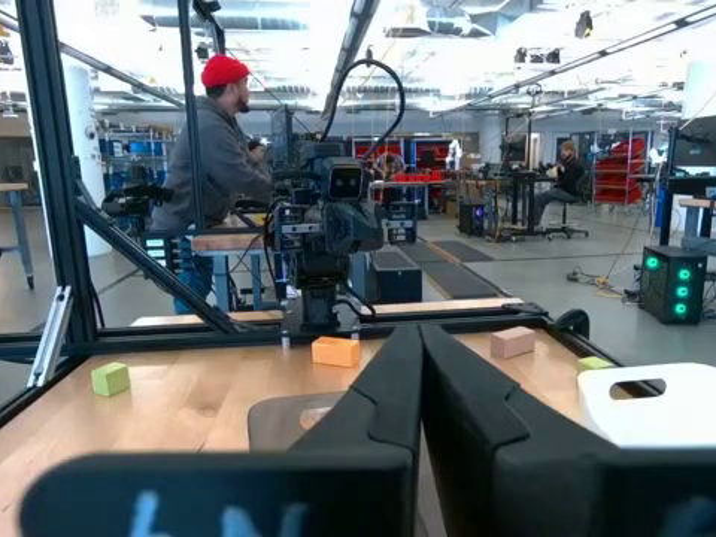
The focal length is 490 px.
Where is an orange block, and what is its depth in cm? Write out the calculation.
Position in the image: (333, 349)
Edges: (311, 349), (360, 354)
Apparent size = √((360 - 311)² + (354 - 349)²) = 49 px
Actual size ≈ 7.1 cm
Distance from the camera = focal length × actual size / apparent size = 490 × 7.1 / 49 = 71.0 cm
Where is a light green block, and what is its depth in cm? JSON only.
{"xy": [111, 375], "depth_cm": 60.3}
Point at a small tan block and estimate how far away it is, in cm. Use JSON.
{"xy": [512, 342], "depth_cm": 68.9}
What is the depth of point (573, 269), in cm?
422.9
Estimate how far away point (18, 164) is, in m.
4.891
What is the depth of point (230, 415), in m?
0.548
